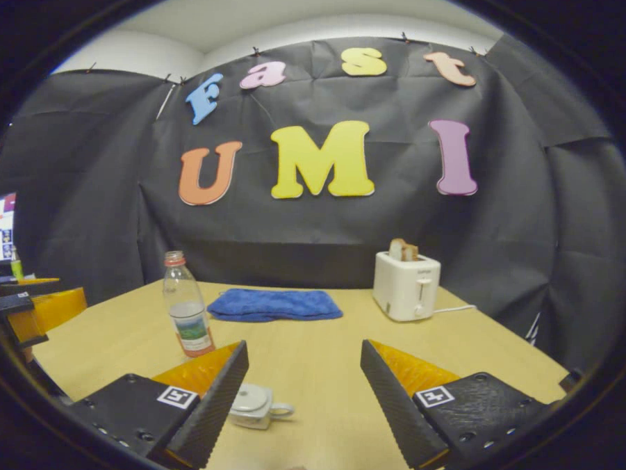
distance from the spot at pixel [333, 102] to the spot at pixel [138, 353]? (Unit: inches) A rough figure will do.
42 in

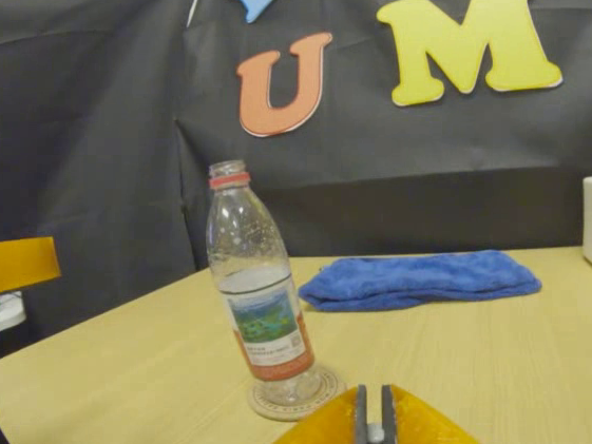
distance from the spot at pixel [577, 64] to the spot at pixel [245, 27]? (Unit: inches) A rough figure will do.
36 in

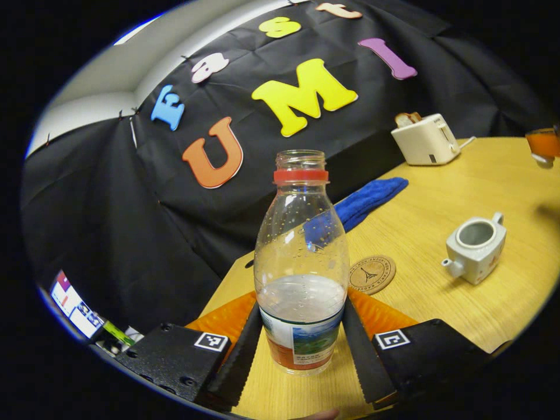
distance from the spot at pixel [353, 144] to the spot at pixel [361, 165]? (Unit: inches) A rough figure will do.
4 in

